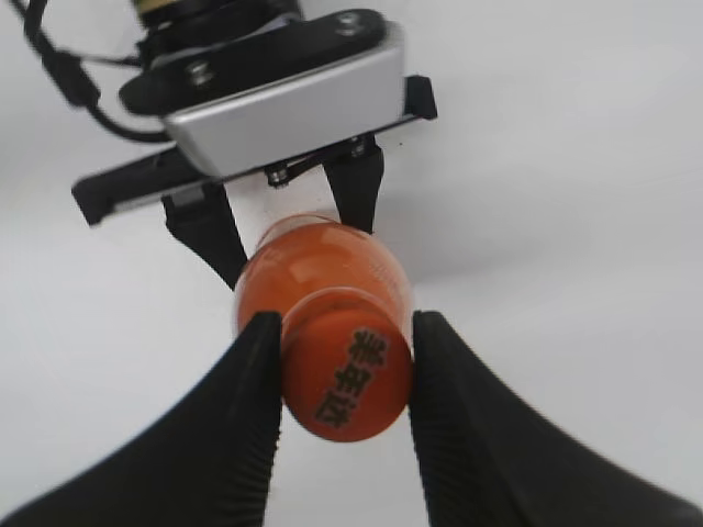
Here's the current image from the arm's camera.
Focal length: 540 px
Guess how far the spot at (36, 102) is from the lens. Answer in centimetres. Roughly 32.4cm from the viewpoint.
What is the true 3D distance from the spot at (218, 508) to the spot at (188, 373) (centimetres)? They're about 29.8cm apart.
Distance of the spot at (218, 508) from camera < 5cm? no
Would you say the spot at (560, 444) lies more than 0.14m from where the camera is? no
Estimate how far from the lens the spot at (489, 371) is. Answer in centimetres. That's 9.3cm.
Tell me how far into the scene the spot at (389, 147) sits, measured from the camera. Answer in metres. 0.356m or so.
